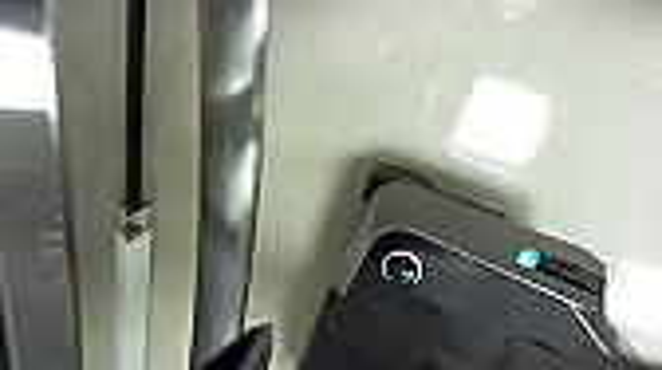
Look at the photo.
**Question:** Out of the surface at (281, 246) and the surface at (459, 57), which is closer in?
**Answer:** the surface at (459, 57)

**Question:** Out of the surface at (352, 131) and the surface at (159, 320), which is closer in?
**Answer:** the surface at (352, 131)

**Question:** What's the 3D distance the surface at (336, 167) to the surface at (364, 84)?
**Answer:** around 178 millimeters

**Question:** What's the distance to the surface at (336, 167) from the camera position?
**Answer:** around 755 millimeters

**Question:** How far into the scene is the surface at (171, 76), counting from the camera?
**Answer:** around 781 millimeters

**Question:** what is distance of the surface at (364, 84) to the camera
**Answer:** around 694 millimeters

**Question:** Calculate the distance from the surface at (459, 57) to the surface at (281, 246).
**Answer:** around 551 millimeters

